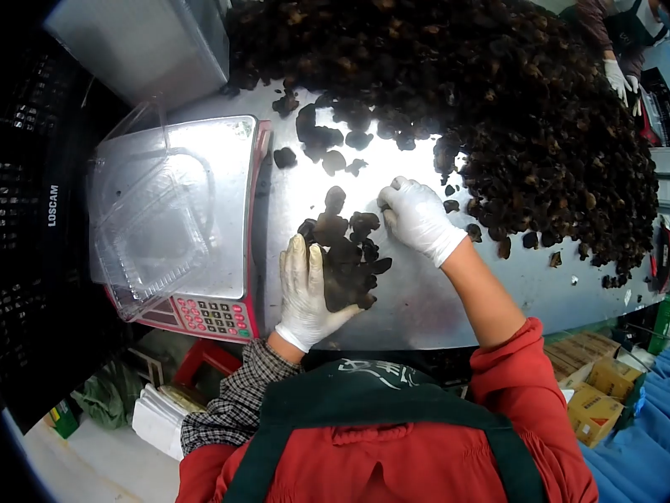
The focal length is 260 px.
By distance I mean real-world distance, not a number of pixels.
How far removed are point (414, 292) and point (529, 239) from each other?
0.26 meters

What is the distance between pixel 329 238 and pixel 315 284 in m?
0.08

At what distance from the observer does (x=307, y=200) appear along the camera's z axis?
1.241ft

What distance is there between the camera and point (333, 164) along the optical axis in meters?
0.37

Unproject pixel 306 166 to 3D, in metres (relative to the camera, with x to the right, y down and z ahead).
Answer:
(-0.045, -0.128, 0.377)

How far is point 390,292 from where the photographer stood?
0.39m

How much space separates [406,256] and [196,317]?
33.4 cm

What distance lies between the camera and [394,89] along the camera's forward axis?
0.33 metres

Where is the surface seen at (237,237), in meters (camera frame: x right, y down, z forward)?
(-0.111, -0.016, 0.275)

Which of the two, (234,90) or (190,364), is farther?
(190,364)

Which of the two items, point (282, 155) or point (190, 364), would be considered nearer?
point (282, 155)

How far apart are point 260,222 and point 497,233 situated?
0.40 m

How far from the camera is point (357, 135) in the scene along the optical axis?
37.0cm

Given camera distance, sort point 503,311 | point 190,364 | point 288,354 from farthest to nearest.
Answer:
point 190,364
point 288,354
point 503,311

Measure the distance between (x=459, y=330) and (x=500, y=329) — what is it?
0.18m

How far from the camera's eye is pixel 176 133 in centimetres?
25.8

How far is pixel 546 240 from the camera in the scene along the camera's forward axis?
38.1cm

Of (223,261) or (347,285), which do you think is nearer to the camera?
(223,261)

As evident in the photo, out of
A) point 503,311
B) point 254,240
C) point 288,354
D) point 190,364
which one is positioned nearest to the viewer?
point 503,311

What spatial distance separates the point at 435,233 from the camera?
0.958 feet

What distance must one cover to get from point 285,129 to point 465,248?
1.036 feet

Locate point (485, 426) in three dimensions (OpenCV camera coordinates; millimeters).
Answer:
(127, 153, 155)

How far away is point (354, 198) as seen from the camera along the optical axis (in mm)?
376
